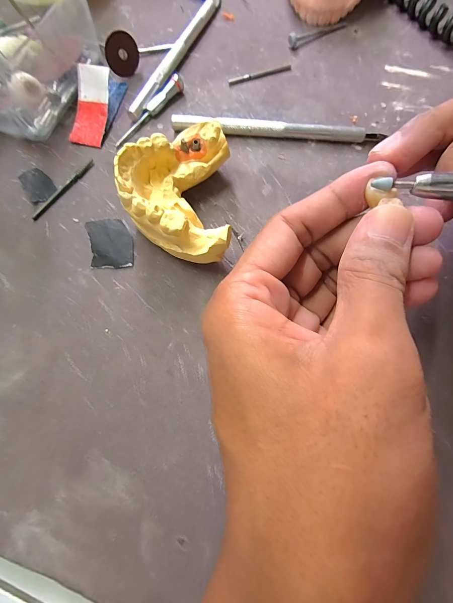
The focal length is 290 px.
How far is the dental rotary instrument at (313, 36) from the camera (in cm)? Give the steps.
Edge pixels: (289, 48), (346, 22)
Actual size ≈ 4.4 cm
Size in pixels = √((346 − 289)² + (48 − 22)²) = 63 px
Distance from the camera = focal length × actual size ÷ size in pixels = 290 × 4.4 ÷ 63 = 20.3 cm
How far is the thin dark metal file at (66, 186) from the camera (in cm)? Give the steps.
Edge pixels: (32, 219), (93, 161)
Actual size ≈ 4.9 cm
Size in pixels = √((93 − 32)² + (219 − 161)²) = 84 px
Distance from the camera = focal length × actual size ÷ size in pixels = 290 × 4.9 ÷ 84 = 16.9 cm
